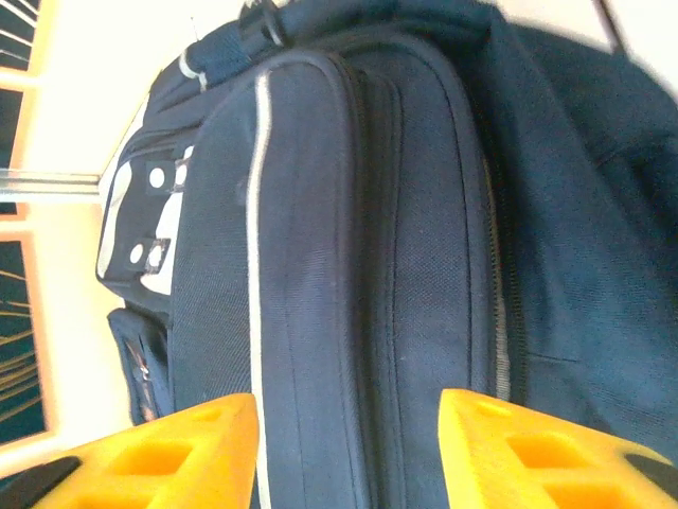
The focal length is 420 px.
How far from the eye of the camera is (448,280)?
0.13 m

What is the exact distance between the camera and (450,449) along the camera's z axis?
85mm

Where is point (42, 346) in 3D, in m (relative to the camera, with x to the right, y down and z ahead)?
(-0.465, 0.137, 0.651)

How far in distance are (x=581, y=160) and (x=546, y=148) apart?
0.01 meters

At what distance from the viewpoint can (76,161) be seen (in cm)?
67.7

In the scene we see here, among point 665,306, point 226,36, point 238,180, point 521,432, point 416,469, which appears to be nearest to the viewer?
point 521,432

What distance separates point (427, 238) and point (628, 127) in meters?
0.08

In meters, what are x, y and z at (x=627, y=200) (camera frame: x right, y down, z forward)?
(0.093, -0.019, 0.133)

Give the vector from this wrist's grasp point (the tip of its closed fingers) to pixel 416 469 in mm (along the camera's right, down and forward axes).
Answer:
(23, 33, 41)

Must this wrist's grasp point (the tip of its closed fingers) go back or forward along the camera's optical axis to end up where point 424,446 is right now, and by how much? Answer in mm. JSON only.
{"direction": "forward", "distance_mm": 39}

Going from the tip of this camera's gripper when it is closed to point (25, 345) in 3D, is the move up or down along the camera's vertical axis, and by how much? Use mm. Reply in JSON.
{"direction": "down", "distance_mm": 98}

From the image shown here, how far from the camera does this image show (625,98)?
14.4 centimetres

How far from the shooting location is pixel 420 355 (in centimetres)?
13.2

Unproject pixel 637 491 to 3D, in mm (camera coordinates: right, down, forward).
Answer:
(39, 30, 54)

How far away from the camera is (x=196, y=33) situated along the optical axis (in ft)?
1.38

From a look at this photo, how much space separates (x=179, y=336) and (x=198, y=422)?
6.55 inches

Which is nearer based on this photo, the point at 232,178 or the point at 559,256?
the point at 559,256

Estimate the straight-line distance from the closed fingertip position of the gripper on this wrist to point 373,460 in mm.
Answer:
54

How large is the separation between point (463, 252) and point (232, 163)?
4.90 inches

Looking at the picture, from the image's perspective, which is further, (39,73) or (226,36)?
(39,73)

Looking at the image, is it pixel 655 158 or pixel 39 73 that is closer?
pixel 655 158

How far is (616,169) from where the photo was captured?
5.39 inches

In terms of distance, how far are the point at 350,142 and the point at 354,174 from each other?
0.01 meters

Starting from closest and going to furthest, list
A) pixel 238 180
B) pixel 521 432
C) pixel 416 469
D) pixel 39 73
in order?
pixel 521 432, pixel 416 469, pixel 238 180, pixel 39 73

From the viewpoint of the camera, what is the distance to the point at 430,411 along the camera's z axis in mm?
130

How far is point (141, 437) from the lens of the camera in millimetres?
71

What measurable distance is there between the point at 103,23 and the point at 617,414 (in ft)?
1.80
